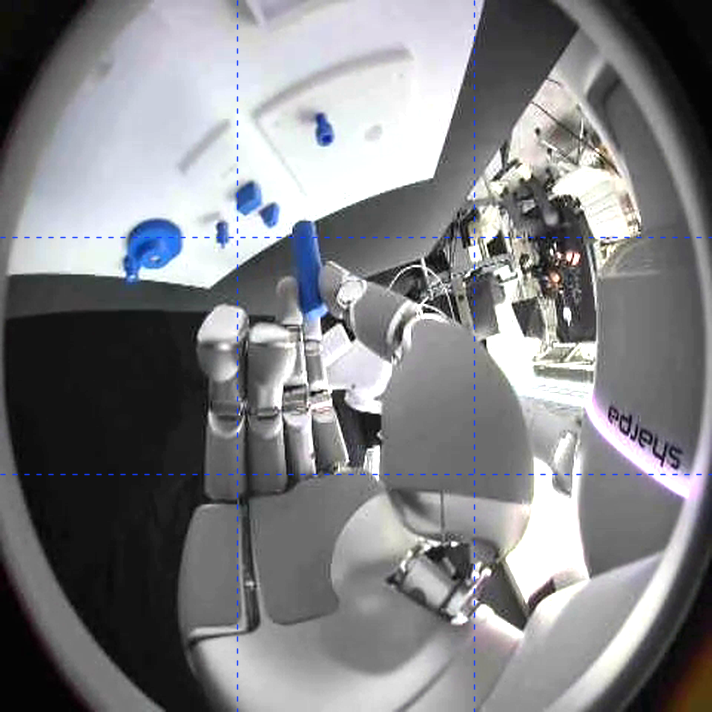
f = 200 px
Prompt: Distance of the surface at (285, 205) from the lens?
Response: 20 cm

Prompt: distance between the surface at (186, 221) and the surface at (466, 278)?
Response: 151 cm

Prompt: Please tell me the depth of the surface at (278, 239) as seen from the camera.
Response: 27 cm

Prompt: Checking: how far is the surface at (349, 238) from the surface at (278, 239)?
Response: 14 cm

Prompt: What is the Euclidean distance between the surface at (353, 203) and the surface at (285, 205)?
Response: 10 cm

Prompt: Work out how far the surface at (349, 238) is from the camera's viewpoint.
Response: 35 cm

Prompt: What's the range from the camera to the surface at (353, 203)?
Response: 25 cm

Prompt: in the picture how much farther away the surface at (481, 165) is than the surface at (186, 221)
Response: 5 cm

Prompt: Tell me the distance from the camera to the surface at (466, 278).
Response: 123 cm

